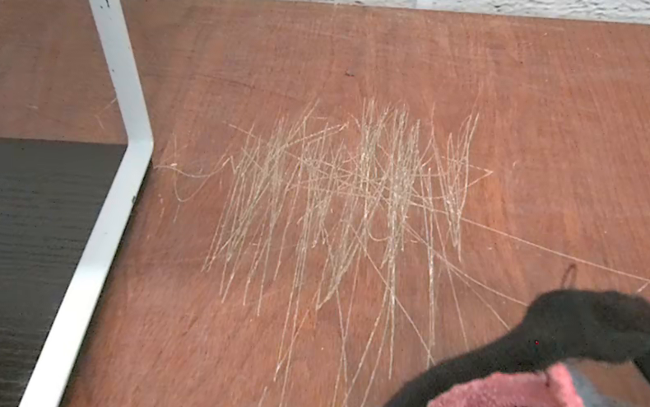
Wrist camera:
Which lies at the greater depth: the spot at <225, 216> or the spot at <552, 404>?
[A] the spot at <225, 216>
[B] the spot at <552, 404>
A
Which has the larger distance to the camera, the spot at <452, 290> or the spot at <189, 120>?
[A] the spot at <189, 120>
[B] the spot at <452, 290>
A
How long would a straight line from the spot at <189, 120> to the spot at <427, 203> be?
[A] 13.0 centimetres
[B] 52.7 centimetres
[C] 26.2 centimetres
A
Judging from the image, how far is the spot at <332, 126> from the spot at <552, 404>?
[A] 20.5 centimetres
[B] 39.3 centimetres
A
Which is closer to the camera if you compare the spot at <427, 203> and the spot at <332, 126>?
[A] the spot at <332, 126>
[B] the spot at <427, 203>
B
